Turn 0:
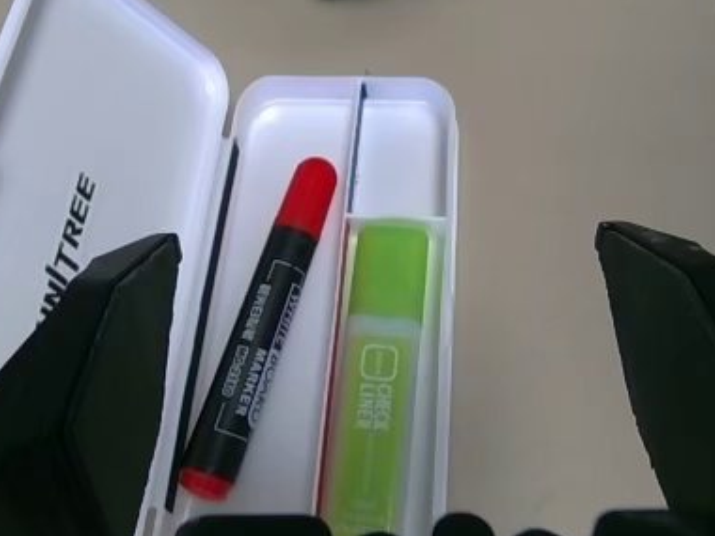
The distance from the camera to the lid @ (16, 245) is 0.210 m.
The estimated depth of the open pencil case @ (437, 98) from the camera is 0.289 m.
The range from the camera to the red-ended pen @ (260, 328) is 0.247 m.
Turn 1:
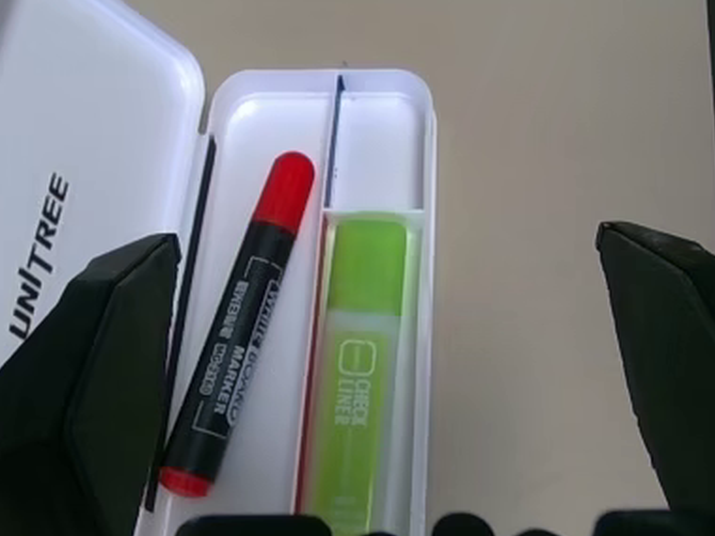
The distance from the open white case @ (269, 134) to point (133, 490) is 0.206 m.
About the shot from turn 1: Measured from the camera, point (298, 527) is 0.066 m away.
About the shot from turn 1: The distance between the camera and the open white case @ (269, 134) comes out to 0.286 m.
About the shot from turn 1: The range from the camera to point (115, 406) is 0.093 m.
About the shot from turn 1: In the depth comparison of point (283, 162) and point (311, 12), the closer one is point (283, 162).
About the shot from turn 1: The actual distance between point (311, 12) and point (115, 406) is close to 0.260 m.
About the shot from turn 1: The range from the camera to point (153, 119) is 0.267 m.
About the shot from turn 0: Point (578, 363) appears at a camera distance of 0.252 m.
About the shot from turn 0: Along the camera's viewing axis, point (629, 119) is 0.292 m out.
